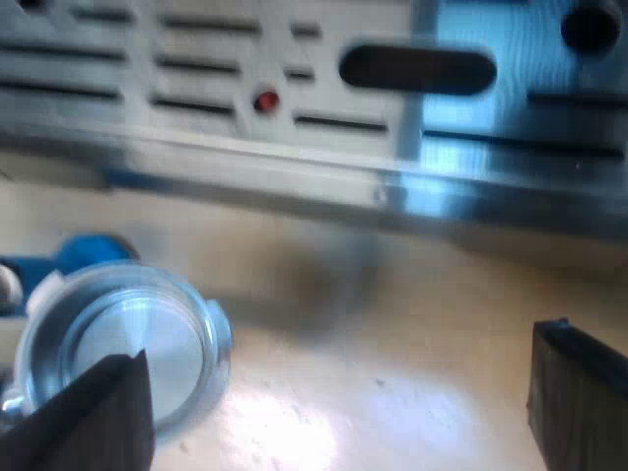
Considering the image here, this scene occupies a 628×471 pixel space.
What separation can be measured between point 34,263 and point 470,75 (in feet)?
0.604

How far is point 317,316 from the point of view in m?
0.273

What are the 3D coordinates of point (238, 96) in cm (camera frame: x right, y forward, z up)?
(-2.8, 22.5, 5.2)

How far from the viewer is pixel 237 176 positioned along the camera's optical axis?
0.231 meters

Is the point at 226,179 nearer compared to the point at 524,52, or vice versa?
the point at 524,52

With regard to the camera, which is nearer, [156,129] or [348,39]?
[348,39]

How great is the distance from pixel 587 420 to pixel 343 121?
0.480ft

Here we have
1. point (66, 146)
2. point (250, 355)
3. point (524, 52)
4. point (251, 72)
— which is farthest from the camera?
point (250, 355)

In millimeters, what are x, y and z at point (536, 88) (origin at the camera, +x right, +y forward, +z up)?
(73, 198, 48)

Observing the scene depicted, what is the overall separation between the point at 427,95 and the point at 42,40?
15.5 centimetres

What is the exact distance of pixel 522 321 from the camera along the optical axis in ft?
0.824

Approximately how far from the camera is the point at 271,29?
0.222m

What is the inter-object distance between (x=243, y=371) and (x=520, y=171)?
15.5 centimetres

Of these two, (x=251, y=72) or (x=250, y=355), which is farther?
(x=250, y=355)

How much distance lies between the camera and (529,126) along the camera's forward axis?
7.82 inches

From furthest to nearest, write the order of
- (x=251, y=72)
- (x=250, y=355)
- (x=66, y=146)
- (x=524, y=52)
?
(x=250, y=355)
(x=66, y=146)
(x=251, y=72)
(x=524, y=52)

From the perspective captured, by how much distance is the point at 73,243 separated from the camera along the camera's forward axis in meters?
0.278

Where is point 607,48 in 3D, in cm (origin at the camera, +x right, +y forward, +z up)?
(9.4, 19.4, 6.0)

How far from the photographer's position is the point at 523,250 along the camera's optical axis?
252 millimetres

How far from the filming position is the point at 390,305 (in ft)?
0.870

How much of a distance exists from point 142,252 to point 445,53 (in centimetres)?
17.1

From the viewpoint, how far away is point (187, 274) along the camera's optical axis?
290 mm

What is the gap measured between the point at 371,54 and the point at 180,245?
13.4 cm
